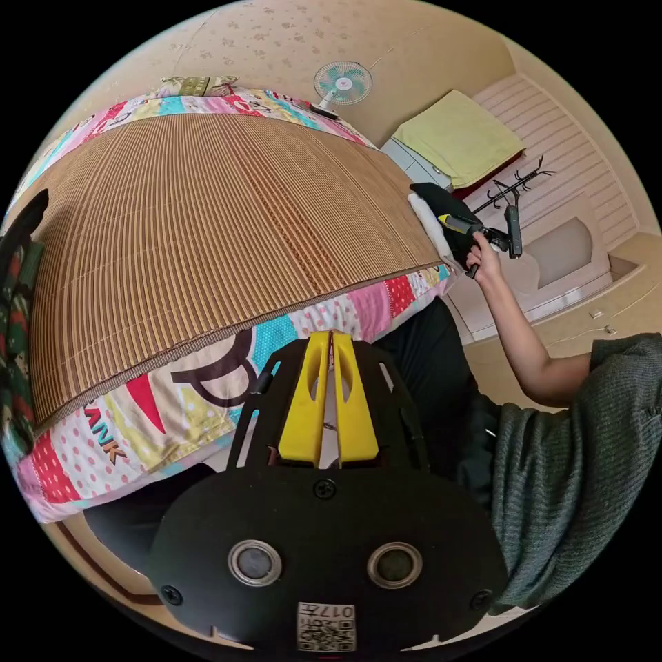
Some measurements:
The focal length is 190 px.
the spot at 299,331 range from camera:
0.302 metres.
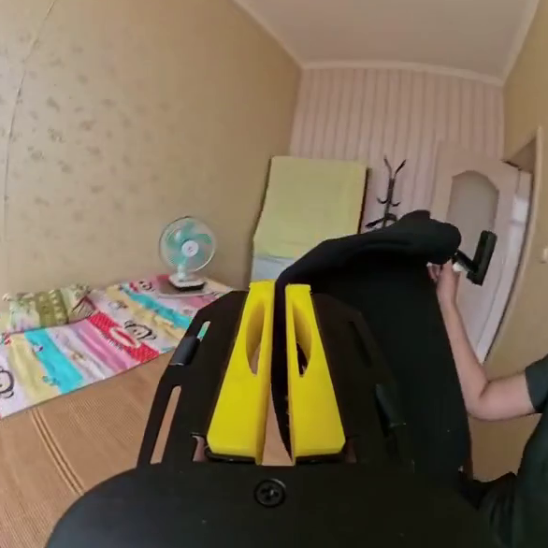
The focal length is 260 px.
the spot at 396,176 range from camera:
2.402 metres.
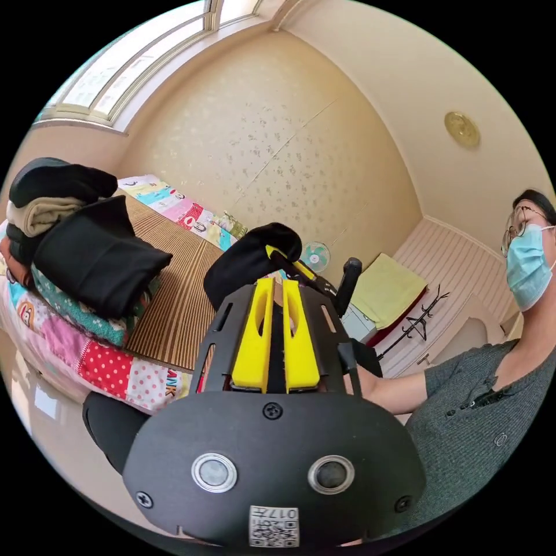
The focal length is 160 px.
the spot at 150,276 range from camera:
0.353 metres.
